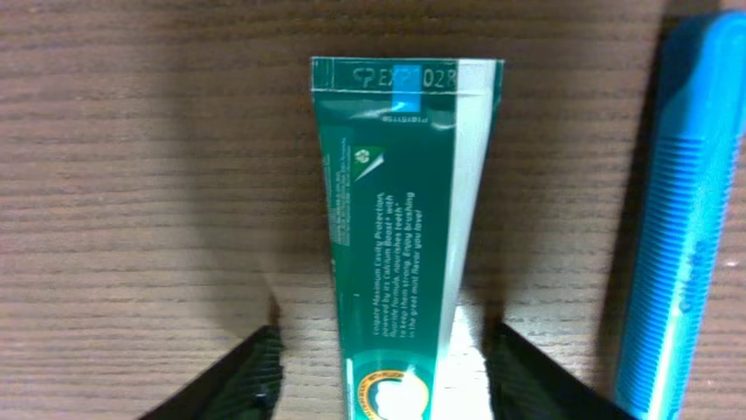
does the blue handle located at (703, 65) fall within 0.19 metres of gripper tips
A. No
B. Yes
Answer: B
